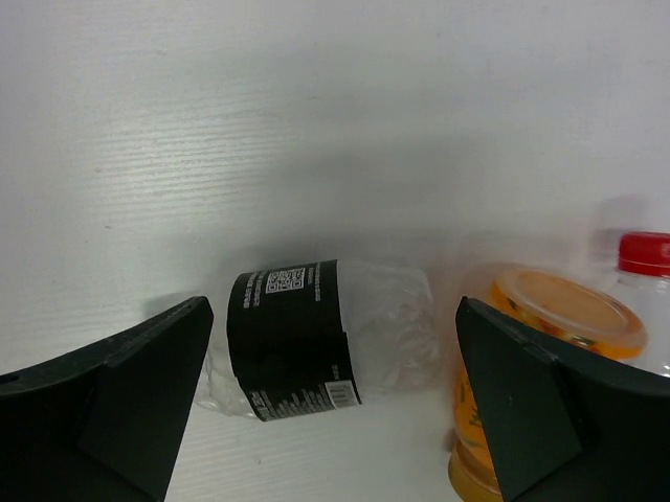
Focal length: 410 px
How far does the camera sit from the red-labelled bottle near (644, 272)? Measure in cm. Roughly 19 centimetres.
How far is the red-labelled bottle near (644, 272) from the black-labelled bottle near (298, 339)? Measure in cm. It's about 17 centimetres.
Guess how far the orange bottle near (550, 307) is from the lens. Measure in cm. Around 16 centimetres.
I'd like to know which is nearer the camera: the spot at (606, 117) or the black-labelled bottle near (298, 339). Going with the black-labelled bottle near (298, 339).
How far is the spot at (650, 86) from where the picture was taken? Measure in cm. 21 centimetres.
